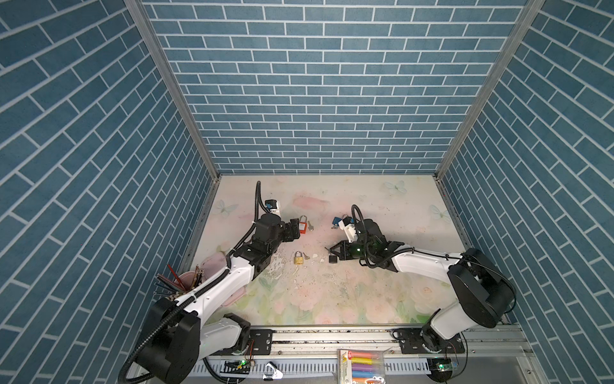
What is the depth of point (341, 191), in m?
1.167
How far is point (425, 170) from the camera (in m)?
1.278
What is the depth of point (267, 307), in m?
0.823
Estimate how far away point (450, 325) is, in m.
0.591
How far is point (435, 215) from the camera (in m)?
1.086
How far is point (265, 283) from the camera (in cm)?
87.7
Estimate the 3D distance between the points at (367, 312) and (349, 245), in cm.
24.6
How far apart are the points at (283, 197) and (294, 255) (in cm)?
31.9
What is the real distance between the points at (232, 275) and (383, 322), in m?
0.547
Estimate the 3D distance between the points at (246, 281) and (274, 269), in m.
0.344
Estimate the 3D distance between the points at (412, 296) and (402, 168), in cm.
66.1
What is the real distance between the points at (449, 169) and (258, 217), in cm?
103.6
